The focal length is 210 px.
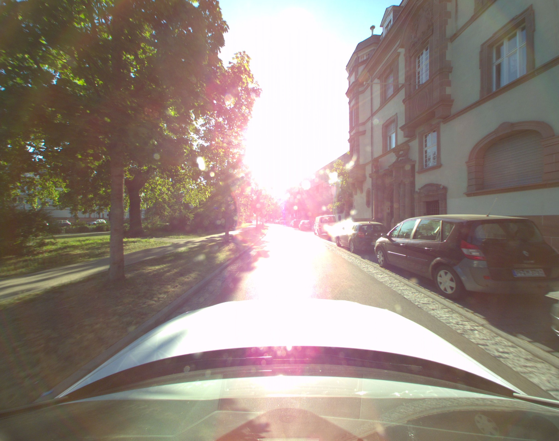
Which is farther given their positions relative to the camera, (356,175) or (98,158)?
(356,175)

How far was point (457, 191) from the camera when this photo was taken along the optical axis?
35.4 ft

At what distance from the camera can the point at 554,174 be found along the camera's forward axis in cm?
715

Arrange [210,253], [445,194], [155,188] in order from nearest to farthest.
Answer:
1. [210,253]
2. [445,194]
3. [155,188]

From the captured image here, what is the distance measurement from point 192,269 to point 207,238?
989cm

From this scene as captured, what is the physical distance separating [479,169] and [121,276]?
14.1 metres

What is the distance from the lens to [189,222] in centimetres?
1929

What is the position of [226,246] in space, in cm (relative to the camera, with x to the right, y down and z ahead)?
(-287, 137, 1051)

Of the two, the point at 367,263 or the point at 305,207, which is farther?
the point at 305,207

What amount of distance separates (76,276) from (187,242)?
24.7 feet

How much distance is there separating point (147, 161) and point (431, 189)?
13940mm

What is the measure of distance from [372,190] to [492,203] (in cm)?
1009

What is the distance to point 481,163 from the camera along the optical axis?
985 centimetres

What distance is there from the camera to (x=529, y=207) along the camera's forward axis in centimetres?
786

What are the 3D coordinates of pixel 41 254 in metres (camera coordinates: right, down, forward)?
(-8.33, 1.20, 7.21)

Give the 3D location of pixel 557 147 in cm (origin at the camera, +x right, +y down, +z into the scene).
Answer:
(927, -241, 708)

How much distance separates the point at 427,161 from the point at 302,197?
208ft

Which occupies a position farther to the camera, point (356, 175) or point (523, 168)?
point (356, 175)

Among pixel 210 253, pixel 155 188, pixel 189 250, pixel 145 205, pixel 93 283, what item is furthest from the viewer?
pixel 145 205

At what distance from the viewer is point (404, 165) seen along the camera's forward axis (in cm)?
1418

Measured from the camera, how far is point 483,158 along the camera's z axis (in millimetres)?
9854

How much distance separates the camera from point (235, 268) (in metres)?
6.61

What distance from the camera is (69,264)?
648 cm
